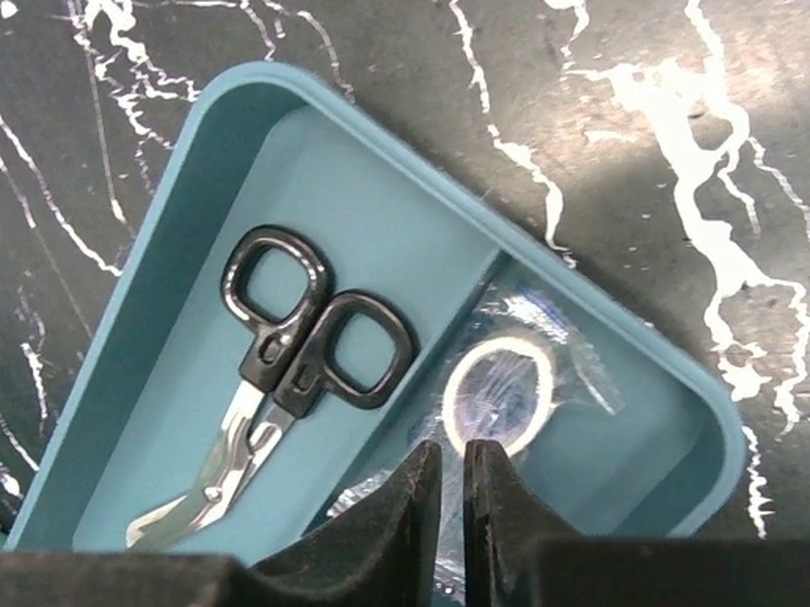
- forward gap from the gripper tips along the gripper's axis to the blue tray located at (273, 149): 7.6cm.
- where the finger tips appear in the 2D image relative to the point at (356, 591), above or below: Above.
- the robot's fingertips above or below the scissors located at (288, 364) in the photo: Below.
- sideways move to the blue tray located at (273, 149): Left 4.9cm.
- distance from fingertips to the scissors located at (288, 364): 6.7cm.
